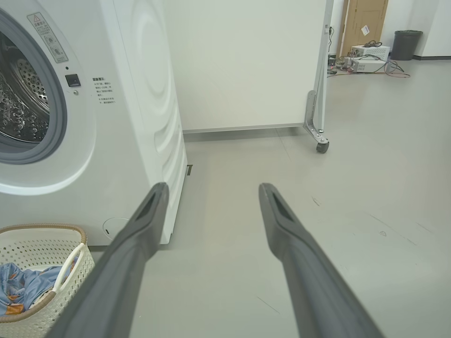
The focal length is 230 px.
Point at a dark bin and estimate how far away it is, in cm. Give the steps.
Pixel: (406, 44)
Opposite edges: (393, 42), (416, 47)
Apparent span = √((416 - 393)² + (47 - 42)²) = 24 px
Physical span ≈ 22.8 cm
Depth = focal length · physical span / apparent span = 230 · 22.8 / 24 = 218.5 cm
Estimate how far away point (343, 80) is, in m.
1.921
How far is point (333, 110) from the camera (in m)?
1.410
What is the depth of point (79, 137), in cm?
48.3
